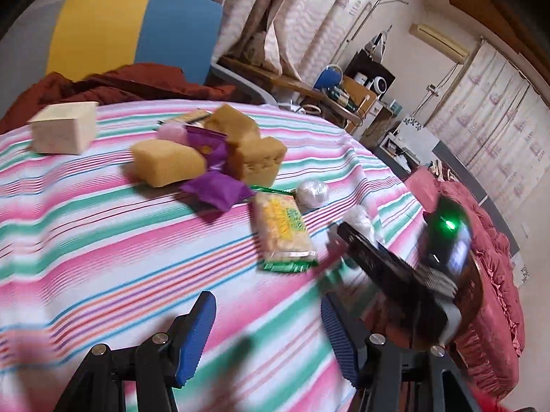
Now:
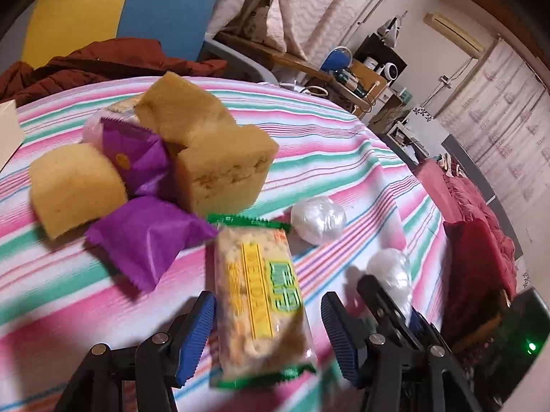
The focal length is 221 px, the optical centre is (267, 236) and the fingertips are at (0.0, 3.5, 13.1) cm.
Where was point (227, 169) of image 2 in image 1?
[261, 159]
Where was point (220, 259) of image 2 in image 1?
[259, 206]
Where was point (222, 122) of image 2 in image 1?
[255, 134]
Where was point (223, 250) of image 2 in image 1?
[259, 202]
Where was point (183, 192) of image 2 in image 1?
[237, 170]
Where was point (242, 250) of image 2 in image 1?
[271, 201]
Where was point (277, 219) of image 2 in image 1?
[287, 194]
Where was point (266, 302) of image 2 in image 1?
[287, 224]
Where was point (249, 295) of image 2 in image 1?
[277, 220]
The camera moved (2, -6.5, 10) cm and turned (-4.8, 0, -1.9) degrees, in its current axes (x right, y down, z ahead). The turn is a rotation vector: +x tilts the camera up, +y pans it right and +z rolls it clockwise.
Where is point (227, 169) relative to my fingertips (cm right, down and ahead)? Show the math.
Match in image 1: (261, 159)
Lens distortion: small
Corrected for the turn = (261, 159) rotated by (4.8, 0, 1.9) degrees = (264, 137)
Parallax in x = 264 - 227 = 37 px
Pixels from centre = 264 - 267 = -3 px
Depth = (focal length * move right - pixels from centre * move ahead) / parallax = (221 * 2 - (-3) * 10) / 37 = (442 - (-30)) / 37 = 472 / 37 = 12.8 cm
Right of the camera ~ -2.4 cm
Down from the camera ~ -4.1 cm
Offset = (right, down, depth) - fingertips = (-2.4, -4.1, 12.8) - (0.0, 3.5, 13.1) = (-2.4, -7.6, -0.3) cm
Would closing now pinch that exact spot? no
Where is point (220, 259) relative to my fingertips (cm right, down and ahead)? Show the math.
Match in image 1: (259, 206)
Lens distortion: small
Corrected for the turn = (259, 206) rotated by (4.8, 0, 1.9) degrees = (260, 187)
Parallax in y = 187 - 259 = -72 px
Pixels from centre = 187 - 236 = -49 px
Depth = (focal length * move down - pixels from centre * move ahead) / parallax = (221 * (-6.5) - (-49) * 10) / (-72) = (-1436.5 - (-490)) / (-72) = -946.5 / (-72) = 13.1 cm
Right of the camera = (x - centre x) * depth / focal length = (220 - 267) * 13.1 / 221 = -2.8 cm
Down from the camera = (y - centre y) * depth / focal length = (259 - 236) * 13.1 / 221 = 1.4 cm
Offset = (right, down, depth) - fingertips = (-2.8, 1.4, 13.1) - (0.0, 3.5, 13.1) = (-2.8, -2.1, 0.0) cm
Would closing now pinch that exact spot? no
